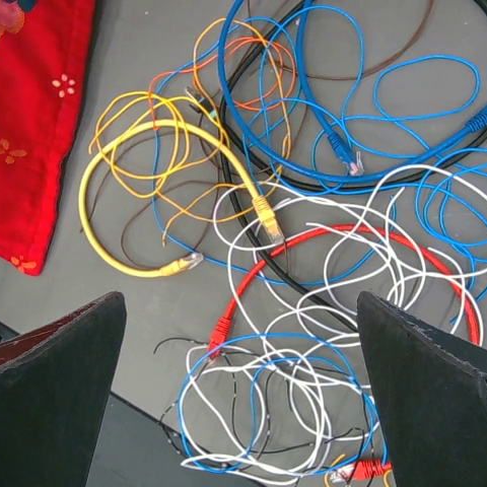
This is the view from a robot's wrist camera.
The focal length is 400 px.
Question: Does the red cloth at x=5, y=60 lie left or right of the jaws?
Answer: Hmm, left.

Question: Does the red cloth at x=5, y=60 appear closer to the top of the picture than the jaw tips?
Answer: Yes.

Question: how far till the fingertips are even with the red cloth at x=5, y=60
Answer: Approx. 12.0 inches.

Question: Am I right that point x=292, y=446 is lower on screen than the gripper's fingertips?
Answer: Yes.

